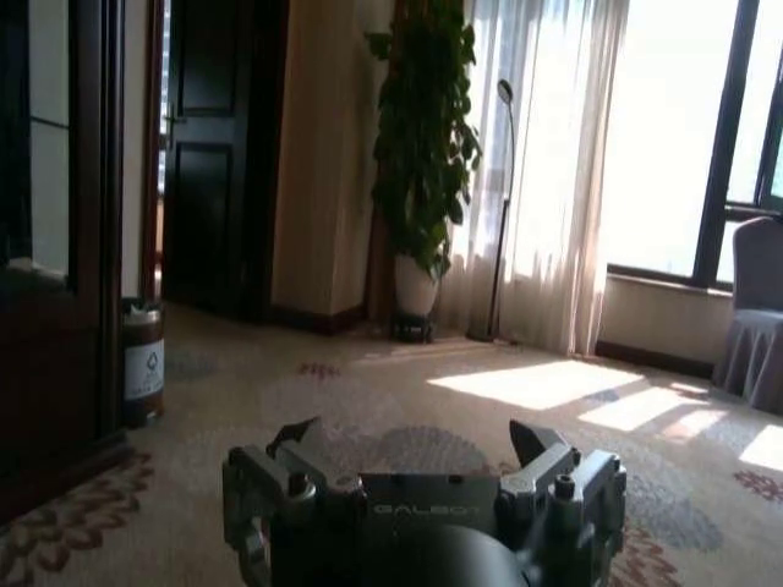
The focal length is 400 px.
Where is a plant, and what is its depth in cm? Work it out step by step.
Pixel: (428, 152)
Endpoints: (376, 141), (476, 137)
Span in the image = √((476 − 376)² + (141 − 137)²) = 100 px
True span ≈ 64.5 cm
Distance from the camera = focal length × true span ÷ span in the image = 400 × 64.5 ÷ 100 = 258.0 cm
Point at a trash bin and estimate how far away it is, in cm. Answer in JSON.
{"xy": [142, 317], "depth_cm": 116.8}
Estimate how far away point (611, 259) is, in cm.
303.3
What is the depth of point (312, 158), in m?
2.459
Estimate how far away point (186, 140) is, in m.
2.563
